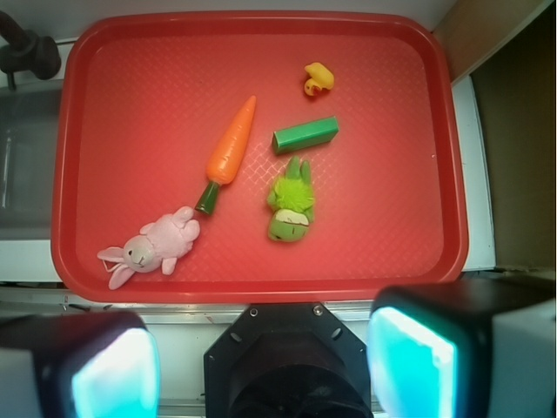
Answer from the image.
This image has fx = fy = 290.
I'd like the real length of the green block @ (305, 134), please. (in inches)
2.7in
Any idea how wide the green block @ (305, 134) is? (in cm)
2.5cm
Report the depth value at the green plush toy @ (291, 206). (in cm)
27.6cm
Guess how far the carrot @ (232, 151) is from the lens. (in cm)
28.5cm
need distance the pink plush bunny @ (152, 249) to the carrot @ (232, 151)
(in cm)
12.2cm
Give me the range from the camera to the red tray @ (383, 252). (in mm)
299mm
